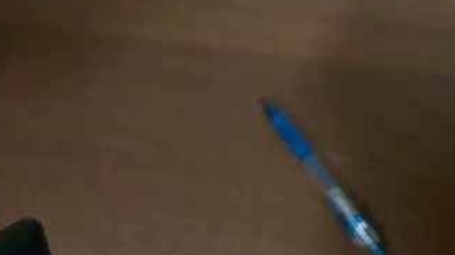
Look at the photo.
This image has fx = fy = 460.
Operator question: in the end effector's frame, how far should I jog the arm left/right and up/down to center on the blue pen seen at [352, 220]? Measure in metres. Right 0.056 metres; down 0.163 metres.
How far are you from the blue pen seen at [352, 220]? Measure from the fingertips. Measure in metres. 0.248 metres.
